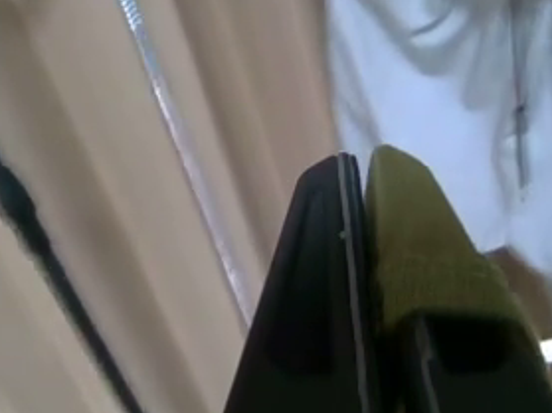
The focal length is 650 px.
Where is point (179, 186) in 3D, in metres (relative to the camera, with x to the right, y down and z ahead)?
(-0.133, -0.026, 0.892)

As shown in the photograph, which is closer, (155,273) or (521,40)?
(521,40)

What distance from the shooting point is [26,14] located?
0.750m

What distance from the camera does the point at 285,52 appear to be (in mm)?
816

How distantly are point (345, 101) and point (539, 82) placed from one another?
243 mm

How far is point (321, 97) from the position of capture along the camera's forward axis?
858 mm

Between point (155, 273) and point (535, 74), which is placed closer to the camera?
point (535, 74)

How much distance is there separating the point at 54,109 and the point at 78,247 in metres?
0.209

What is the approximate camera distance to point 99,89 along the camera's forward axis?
80.5 cm

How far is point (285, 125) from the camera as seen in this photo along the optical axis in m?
0.873

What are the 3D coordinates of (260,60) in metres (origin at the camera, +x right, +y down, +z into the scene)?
(-0.021, -0.184, 0.816)

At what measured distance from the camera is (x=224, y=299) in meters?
1.018

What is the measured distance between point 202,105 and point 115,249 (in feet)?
0.864

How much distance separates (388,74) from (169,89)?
0.270m

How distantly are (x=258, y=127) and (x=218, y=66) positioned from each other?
102mm

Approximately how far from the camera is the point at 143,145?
851 millimetres

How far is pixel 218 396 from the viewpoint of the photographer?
3.737 feet

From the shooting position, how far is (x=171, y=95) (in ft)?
2.658

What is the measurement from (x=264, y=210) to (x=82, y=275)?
0.280 metres

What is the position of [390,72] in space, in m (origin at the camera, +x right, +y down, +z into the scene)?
(0.129, -0.152, 0.728)
